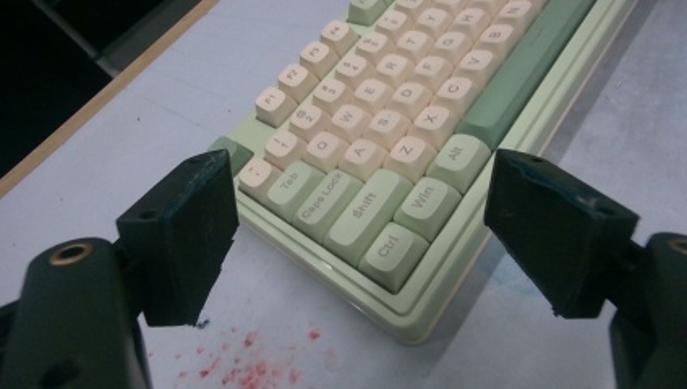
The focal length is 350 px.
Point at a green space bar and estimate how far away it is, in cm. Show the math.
Position in the image: (499, 104)
Endpoints: (510, 56), (541, 78)
Span in the image = sqrt((541 - 510)**2 + (78 - 56)**2) = 38 px
Actual span ~ 1.7 cm
Distance from the camera = focal length * actual span / span in the image = 350 * 1.7 / 38 = 15.7 cm
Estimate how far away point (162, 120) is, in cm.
29.4
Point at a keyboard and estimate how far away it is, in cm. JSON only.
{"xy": [428, 83], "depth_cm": 16.6}
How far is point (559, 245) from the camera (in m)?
0.079
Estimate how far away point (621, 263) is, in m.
0.071
